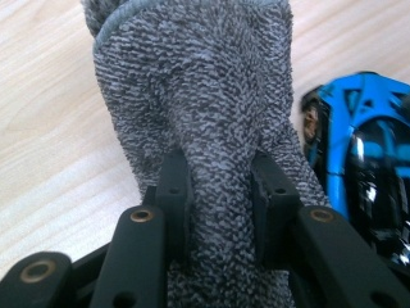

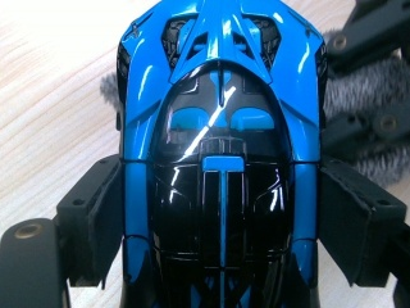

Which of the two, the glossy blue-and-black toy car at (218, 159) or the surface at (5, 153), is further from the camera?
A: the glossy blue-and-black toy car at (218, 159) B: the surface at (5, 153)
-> B: the surface at (5, 153)
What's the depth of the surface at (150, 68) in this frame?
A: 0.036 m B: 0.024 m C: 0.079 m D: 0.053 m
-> C: 0.079 m
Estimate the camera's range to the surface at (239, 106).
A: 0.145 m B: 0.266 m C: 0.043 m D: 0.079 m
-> D: 0.079 m
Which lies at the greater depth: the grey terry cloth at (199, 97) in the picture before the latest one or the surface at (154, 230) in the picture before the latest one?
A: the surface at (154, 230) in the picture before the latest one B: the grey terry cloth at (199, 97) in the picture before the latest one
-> B: the grey terry cloth at (199, 97) in the picture before the latest one
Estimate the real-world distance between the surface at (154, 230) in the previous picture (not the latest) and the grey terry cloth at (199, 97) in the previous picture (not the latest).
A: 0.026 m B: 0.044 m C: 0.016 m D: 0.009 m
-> B: 0.044 m
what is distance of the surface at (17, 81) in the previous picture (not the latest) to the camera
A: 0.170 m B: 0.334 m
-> A: 0.170 m
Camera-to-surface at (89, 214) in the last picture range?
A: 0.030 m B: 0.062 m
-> B: 0.062 m
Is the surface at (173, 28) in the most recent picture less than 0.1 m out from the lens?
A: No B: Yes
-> B: Yes
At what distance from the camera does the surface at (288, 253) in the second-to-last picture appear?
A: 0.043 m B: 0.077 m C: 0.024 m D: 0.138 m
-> B: 0.077 m
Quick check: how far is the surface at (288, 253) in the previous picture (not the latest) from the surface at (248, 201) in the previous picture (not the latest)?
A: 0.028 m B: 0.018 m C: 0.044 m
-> B: 0.018 m
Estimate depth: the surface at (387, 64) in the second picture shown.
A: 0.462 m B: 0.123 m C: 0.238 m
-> B: 0.123 m
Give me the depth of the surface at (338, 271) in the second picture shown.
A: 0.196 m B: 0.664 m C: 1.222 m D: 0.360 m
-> A: 0.196 m
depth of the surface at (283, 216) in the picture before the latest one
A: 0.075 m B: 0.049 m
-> A: 0.075 m
